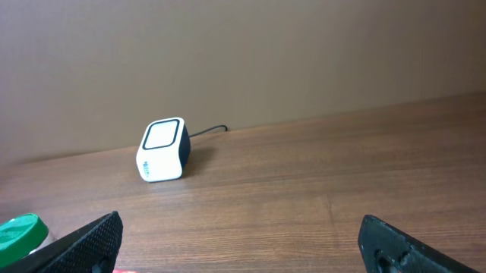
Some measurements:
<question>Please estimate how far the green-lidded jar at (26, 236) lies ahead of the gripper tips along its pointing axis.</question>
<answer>14.0 cm</answer>
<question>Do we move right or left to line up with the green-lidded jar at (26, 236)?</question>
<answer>left</answer>
